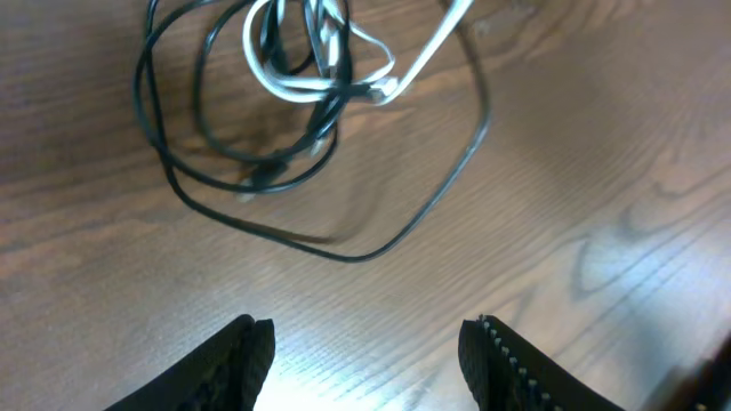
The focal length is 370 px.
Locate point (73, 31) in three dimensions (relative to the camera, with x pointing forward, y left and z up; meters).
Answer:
(0.215, 0.172, 0.102)

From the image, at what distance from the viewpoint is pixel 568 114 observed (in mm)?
366

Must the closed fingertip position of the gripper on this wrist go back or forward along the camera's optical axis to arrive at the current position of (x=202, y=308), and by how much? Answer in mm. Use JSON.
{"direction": "forward", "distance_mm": 126}

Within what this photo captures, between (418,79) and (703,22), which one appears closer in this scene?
(418,79)

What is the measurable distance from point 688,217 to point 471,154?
30.4 centimetres

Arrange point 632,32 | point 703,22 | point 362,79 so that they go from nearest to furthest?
1. point 362,79
2. point 632,32
3. point 703,22

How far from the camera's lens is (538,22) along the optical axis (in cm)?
36.7

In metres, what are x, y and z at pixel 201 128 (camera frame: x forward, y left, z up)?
(0.235, 0.106, 0.049)

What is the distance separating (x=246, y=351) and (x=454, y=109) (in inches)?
10.69

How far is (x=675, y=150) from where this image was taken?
428 millimetres

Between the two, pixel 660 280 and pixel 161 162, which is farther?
pixel 660 280

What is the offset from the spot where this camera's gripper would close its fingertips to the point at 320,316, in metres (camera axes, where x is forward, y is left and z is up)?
(0.153, 0.031, -0.040)

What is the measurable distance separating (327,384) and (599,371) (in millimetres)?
259

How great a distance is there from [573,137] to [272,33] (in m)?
0.29

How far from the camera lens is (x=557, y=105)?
0.36 meters

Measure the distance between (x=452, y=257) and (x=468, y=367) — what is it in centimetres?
19.7

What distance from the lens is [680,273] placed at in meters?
0.40

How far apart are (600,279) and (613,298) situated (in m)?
0.03

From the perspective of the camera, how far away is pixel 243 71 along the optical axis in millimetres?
250

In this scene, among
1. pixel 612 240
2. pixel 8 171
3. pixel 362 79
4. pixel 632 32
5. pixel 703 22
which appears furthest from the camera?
pixel 703 22

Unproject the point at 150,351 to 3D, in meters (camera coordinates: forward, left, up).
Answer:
(0.209, 0.124, -0.082)

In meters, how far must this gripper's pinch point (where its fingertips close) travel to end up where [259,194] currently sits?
0.17

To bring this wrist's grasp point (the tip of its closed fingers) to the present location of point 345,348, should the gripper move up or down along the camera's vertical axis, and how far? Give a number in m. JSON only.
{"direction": "down", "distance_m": 0.063}

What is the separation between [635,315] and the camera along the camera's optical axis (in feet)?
1.20

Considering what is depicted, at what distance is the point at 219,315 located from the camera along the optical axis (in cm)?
22.5

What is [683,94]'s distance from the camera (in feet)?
1.48

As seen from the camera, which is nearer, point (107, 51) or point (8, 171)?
point (8, 171)
